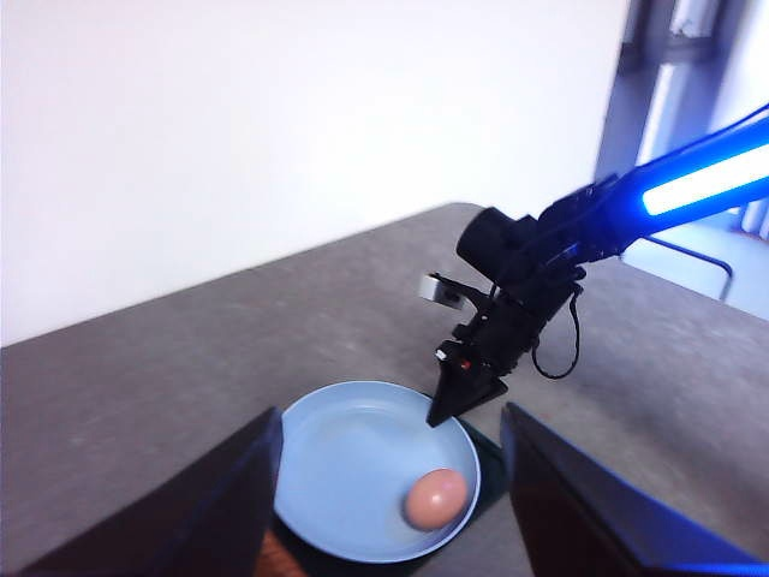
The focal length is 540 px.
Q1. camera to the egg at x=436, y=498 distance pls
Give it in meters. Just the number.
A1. 0.498

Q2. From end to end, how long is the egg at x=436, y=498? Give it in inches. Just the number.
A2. 2.6

